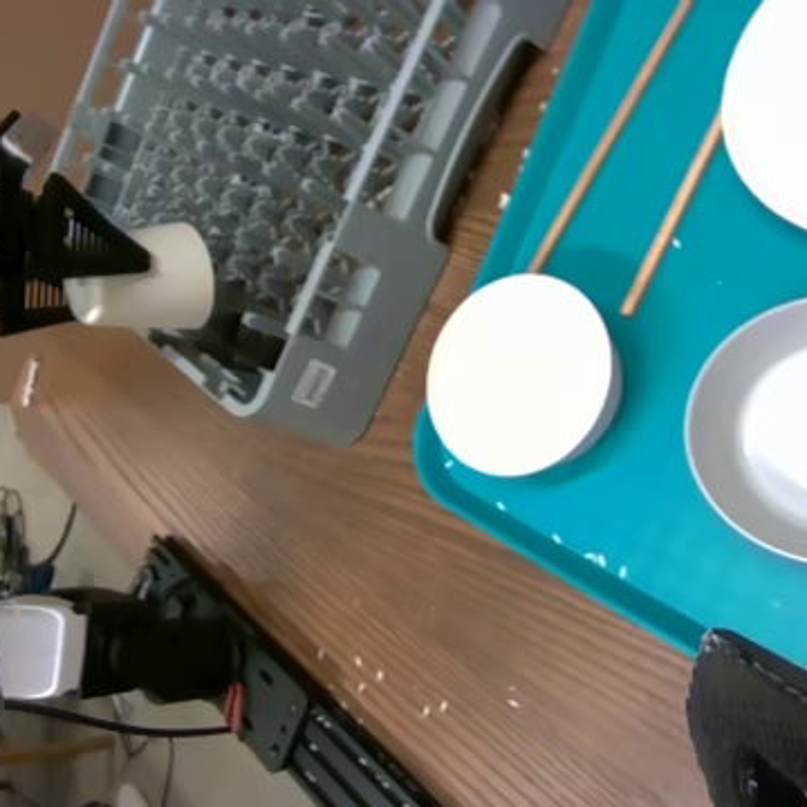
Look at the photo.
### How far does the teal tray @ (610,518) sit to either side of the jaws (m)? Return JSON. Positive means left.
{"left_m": -0.156}

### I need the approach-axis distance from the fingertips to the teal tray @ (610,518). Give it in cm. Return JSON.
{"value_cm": 28.3}

